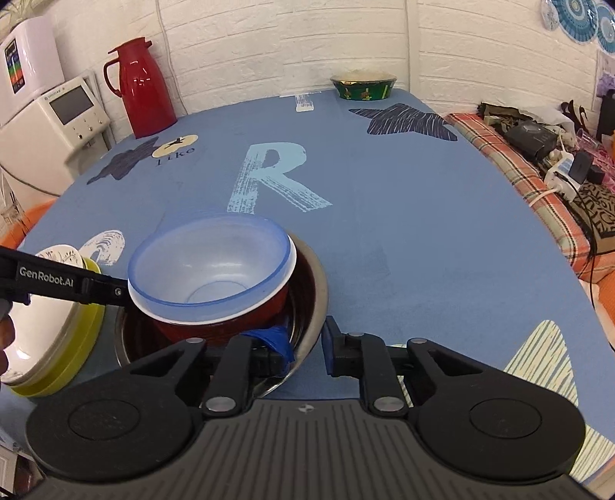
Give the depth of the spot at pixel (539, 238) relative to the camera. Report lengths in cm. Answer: approx. 22.6 centimeters
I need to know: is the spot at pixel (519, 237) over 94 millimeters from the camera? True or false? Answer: true
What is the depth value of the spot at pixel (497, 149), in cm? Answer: approx. 53.6 centimeters
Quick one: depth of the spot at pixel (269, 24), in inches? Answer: approx. 22.8 inches
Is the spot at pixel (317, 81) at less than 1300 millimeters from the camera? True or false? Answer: true
